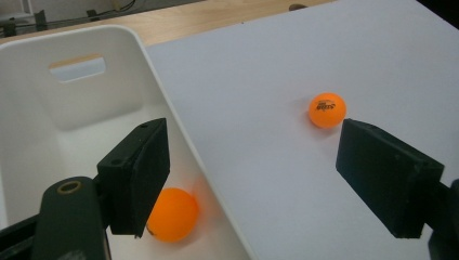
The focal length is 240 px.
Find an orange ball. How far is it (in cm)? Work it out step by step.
Position in the image: (327, 109)
Opposite edges: (326, 92), (326, 128)
Apparent span = 128 - 92 = 36 px
Actual span ≈ 4.0 cm
Distance from the camera = focal length · actual span / apparent span = 240 · 4.0 / 36 = 26.7 cm
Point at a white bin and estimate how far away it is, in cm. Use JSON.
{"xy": [65, 114], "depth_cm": 21.9}
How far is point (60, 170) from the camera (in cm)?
20.7
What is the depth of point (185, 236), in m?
0.200
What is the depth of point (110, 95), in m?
0.229
